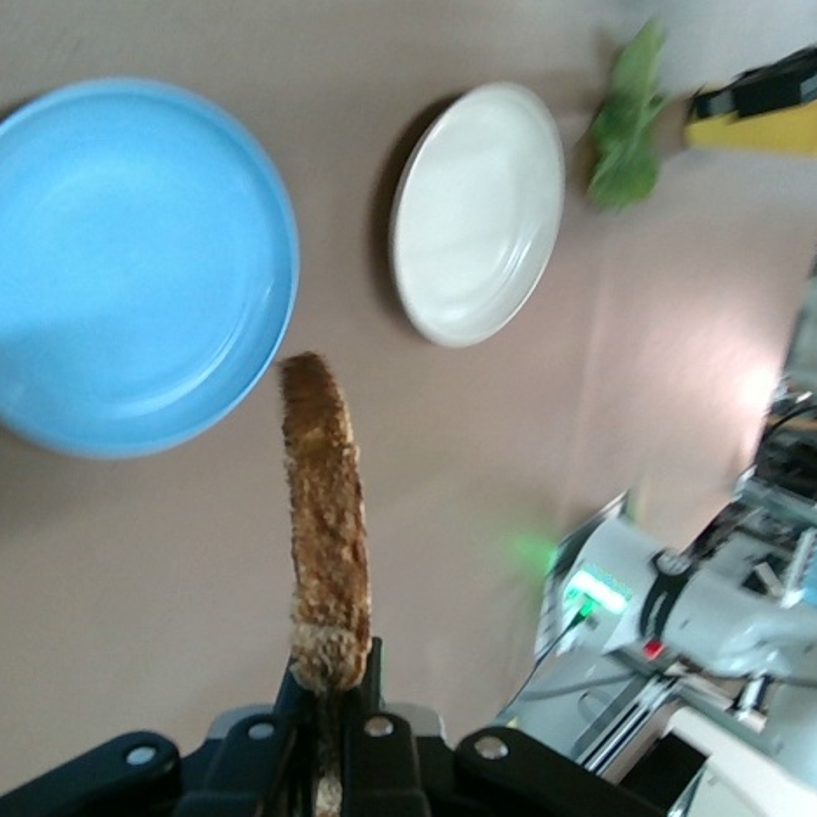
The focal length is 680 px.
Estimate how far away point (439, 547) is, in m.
0.723
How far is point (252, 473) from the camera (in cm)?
50.2
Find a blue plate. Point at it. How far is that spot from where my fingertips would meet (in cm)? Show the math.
Where the fingertips would meet: at (338, 676), depth ≈ 16.4 cm
Blue plate: at (114, 266), depth ≈ 37.0 cm
Forward = object depth - fingertip depth = 37.0 - 16.4 = 20.6 cm
Right of the fingertips ≈ -13.6 cm
Down from the fingertips ≈ -14.7 cm
Total distance = √(forward² + right² + down²) = √(20.6² + (-13.6)² + (-14.7)²) = 28.7 cm
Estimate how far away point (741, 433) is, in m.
1.398
